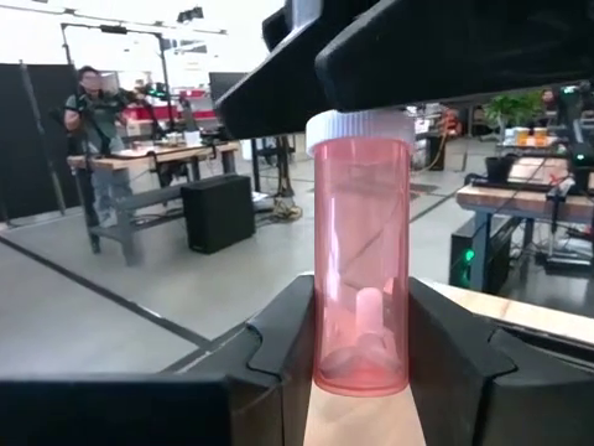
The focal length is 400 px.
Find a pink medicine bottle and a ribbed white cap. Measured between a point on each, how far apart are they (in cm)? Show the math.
Pink medicine bottle: pixel (361, 143), depth ≈ 9.3 cm
Ribbed white cap: pixel (386, 124), depth ≈ 9.4 cm
Gap across the image ≈ 0.7 cm
Depth gap = 9.4 − 9.3 = 0.1 cm
Distance = √(gap across the image² + depth gap²) = √(0.7² + 0.1²) = 0.7 cm
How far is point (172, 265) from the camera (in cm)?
318.7
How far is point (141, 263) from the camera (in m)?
3.26
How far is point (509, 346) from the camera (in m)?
0.07
